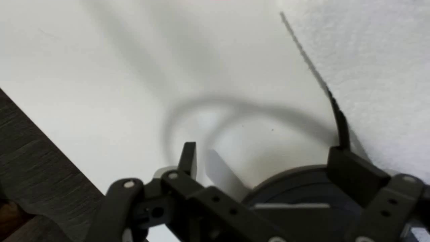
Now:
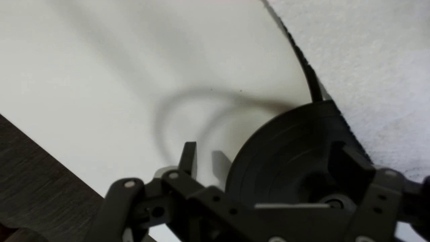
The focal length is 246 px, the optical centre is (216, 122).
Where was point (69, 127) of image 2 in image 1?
[99, 147]
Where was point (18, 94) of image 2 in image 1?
[56, 112]
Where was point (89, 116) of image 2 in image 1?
[119, 139]
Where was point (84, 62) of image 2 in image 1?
[121, 89]
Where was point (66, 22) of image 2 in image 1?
[109, 52]
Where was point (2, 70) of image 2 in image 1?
[45, 89]
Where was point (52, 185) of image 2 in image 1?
[72, 178]
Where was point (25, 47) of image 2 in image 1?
[69, 71]
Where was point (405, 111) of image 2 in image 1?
out of view
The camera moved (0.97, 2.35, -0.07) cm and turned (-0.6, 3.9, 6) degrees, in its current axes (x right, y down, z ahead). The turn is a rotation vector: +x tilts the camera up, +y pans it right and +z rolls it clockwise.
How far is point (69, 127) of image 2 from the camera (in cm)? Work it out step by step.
Same point in image 1: (99, 147)
Lens distortion: small
With the camera's turn undone = (99, 147) rotated by (0.6, -3.9, -6) degrees = (81, 159)
Parallax in y = 159 - 127 = 32 px
Pixels from centre = 159 - 122 = 37 px
Depth = (focal length * move down - pixels from centre * move ahead) / parallax = (246 * 2.35 - 37 * (-0.07)) / 32 = (578.1 - (-2.59)) / 32 = 580.69 / 32 = 18.1 cm
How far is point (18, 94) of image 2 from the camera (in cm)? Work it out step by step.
Same point in image 1: (56, 112)
Lens distortion: small
With the camera's turn undone = (56, 112) rotated by (0.6, -3.9, -6) degrees = (31, 127)
Parallax in y = 127 - 94 = 33 px
Pixels from centre = 127 - 122 = 5 px
Depth = (focal length * move down - pixels from centre * move ahead) / parallax = (246 * 2.35 - 5 * (-0.07)) / 33 = (578.1 - (-0.35)) / 33 = 578.45 / 33 = 17.5 cm
